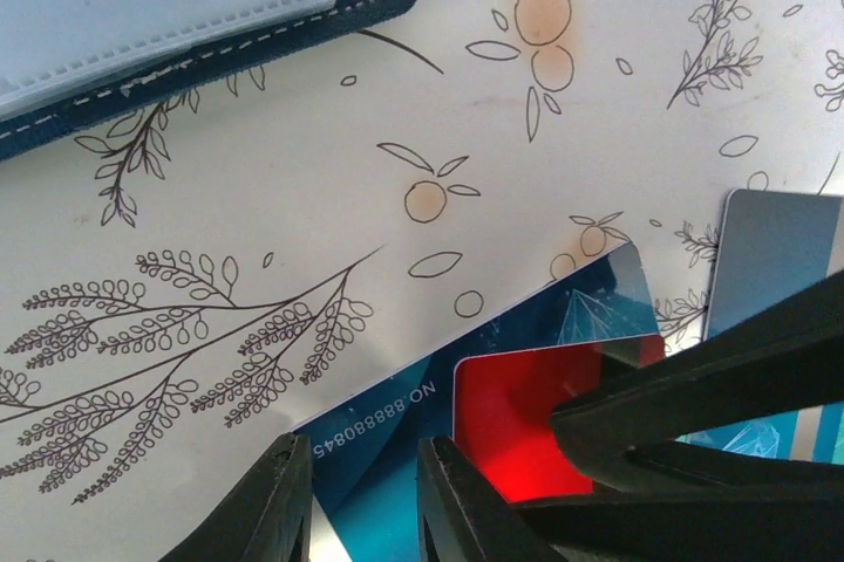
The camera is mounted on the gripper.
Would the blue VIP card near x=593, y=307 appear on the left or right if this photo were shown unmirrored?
right

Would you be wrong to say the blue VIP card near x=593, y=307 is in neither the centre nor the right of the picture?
yes

